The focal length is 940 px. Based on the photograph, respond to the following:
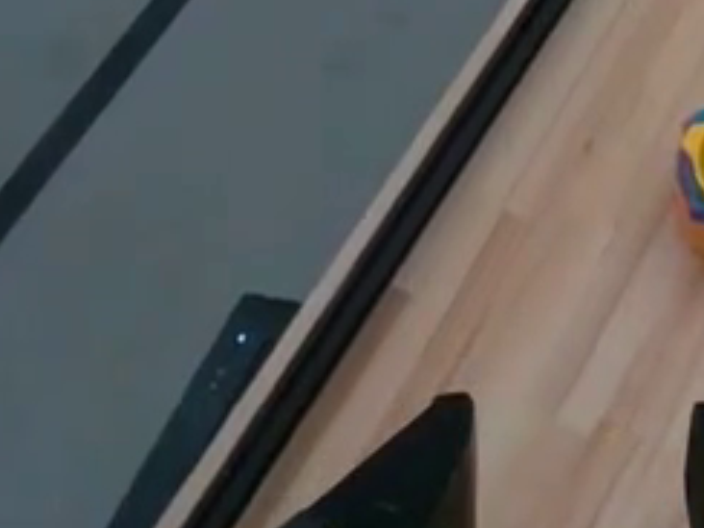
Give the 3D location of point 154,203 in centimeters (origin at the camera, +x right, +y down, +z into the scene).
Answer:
(-32.9, -10.3, 168.3)

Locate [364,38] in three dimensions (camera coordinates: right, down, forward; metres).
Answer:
(0.029, -0.406, 1.716)

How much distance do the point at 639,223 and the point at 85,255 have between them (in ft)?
4.19

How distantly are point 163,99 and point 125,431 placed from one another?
61.3 centimetres

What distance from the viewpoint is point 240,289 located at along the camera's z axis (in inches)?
61.71

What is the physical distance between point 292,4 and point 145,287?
597mm

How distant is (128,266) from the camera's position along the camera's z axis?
1.64 metres

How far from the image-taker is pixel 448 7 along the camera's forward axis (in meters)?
1.70

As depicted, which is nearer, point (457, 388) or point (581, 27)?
point (457, 388)

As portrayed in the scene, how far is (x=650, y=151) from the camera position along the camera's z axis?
0.58 metres

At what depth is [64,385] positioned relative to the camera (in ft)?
5.18

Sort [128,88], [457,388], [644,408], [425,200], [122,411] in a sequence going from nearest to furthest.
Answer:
[644,408]
[457,388]
[425,200]
[122,411]
[128,88]

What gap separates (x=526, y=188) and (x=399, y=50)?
1.15m

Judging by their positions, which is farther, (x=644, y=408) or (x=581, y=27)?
(x=581, y=27)

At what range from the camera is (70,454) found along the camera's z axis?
1.53 metres

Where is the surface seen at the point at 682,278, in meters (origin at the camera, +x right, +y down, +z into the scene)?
(0.198, 0.009, 0.538)

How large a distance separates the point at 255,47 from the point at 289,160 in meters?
0.26

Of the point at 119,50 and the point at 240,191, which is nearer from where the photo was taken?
the point at 240,191

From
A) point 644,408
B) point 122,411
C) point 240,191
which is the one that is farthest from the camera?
point 240,191

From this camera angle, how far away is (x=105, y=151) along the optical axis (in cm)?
175.8

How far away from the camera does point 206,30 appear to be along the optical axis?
5.969 ft

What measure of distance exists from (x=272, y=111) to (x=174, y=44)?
0.26 m

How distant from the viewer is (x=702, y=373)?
1.678 feet
